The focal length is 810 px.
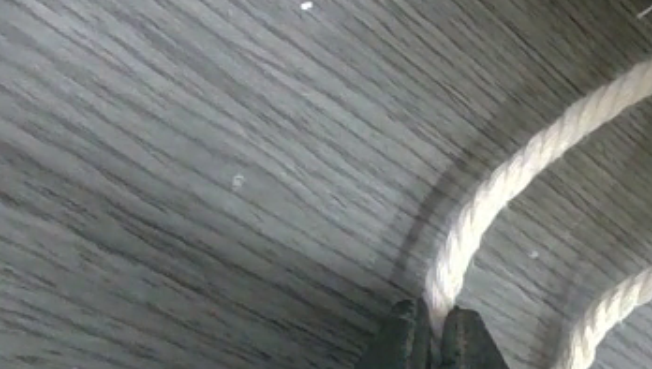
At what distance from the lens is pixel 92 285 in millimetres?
126

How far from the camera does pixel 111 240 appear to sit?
0.126m

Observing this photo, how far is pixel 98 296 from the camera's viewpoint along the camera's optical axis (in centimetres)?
12.6

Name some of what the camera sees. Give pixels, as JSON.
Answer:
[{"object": "cream twisted cord", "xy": [589, 118]}]

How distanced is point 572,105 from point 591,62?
13 mm

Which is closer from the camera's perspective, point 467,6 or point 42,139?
point 42,139

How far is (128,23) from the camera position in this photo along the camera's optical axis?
0.123 meters

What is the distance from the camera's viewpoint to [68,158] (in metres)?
0.122

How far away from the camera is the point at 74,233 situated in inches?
4.86

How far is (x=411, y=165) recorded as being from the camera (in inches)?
5.76

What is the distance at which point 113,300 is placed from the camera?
0.417 ft

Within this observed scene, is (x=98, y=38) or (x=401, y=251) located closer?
(x=98, y=38)

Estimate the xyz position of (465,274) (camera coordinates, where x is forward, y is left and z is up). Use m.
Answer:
(0.155, -0.027, -0.017)

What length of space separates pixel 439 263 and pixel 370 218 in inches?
0.60

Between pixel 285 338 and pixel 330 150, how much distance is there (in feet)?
0.108

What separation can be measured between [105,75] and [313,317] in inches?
2.04

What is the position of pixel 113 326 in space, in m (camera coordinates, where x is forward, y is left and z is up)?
(0.127, 0.032, -0.022)
